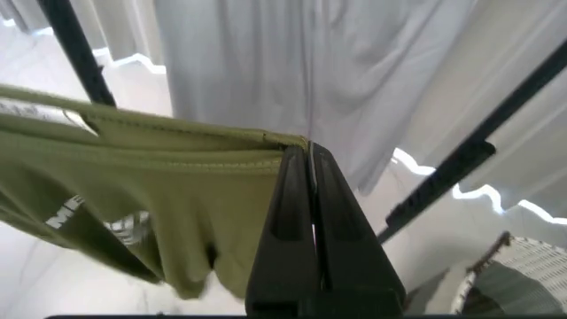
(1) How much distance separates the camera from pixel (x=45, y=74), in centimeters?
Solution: about 134.9 centimeters
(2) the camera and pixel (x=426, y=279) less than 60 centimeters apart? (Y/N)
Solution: N
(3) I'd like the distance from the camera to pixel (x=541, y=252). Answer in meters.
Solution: about 0.686 meters
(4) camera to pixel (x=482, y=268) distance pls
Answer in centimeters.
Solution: about 57.9 centimeters
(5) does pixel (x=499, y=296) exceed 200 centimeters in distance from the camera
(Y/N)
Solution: N
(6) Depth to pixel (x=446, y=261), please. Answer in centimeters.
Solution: about 107.7 centimeters
